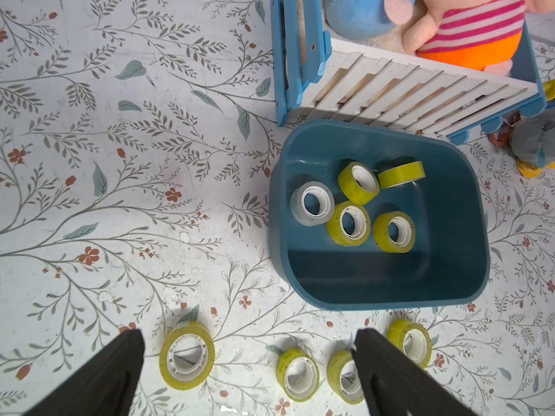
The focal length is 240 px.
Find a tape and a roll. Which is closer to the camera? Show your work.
Tape: at (186, 354), depth ≈ 22.3 cm
Roll: at (357, 180), depth ≈ 29.7 cm
Depths: 22.3 < 29.7
Closer: tape
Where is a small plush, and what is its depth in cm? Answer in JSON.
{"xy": [466, 32], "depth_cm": 25.4}
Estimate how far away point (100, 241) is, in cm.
21.8
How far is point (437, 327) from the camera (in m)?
0.299
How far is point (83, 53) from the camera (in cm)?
23.8
